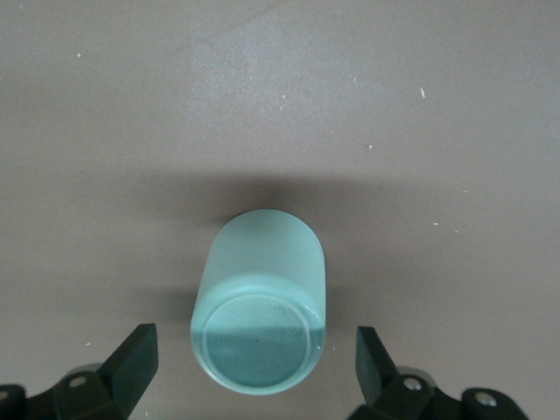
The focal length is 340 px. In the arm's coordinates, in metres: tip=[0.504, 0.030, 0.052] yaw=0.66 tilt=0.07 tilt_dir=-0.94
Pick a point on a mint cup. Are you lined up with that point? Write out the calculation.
Mint cup: at (260, 306)
Going straight down, the gripper lands at: (259, 334)
Offset right in the image ≈ 0.002 m
Offset up in the image ≈ 0.027 m
Image right, in the arm's axes = (cos(yaw), sin(yaw)) = (cos(0.66), sin(0.66)) = (0.790, 0.613)
Image up, in the arm's axes = (-sin(yaw), cos(yaw)) = (-0.613, 0.790)
Move = offset right × image right + offset up × image up = 0.002 × (0.790, 0.613) + 0.027 × (-0.613, 0.790) = (-0.015, 0.023) m
New position = tip + move = (0.504, 0.030) + (-0.015, 0.023) = (0.489, 0.053) m
Length of the move = √((-0.015)² + 0.023²) = 0.027 m
Lined up (within 0.02 m)? 0.027 ≥ 0.02, so no
